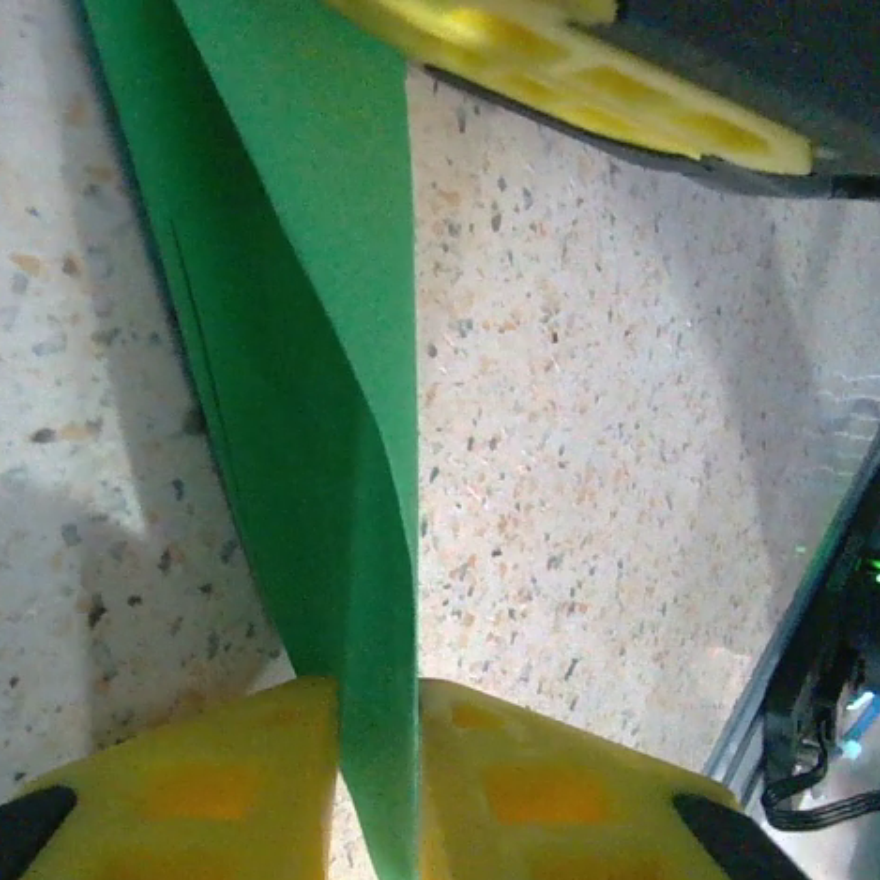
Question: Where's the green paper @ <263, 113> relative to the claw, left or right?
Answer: left

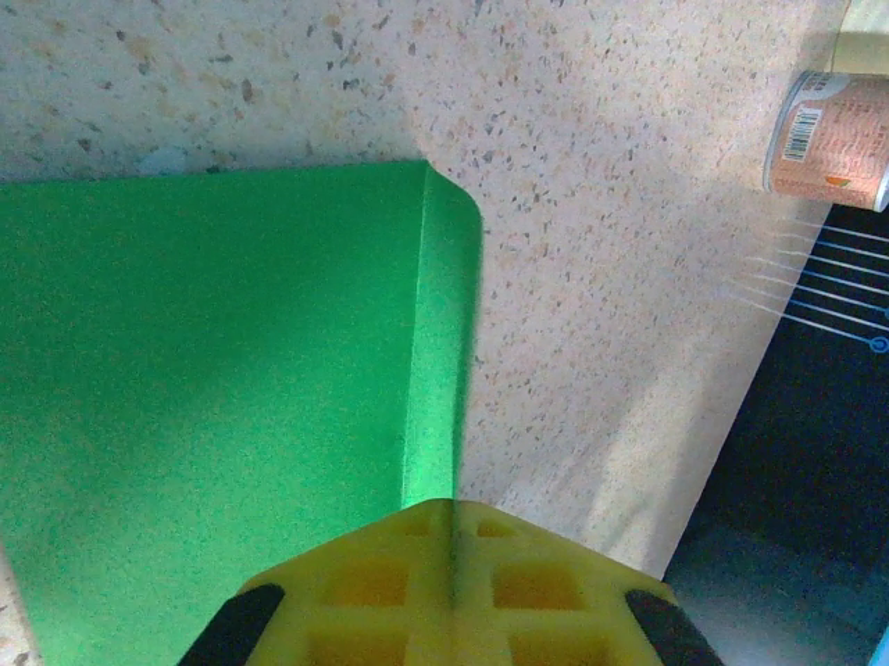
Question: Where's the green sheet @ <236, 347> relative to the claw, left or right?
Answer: left

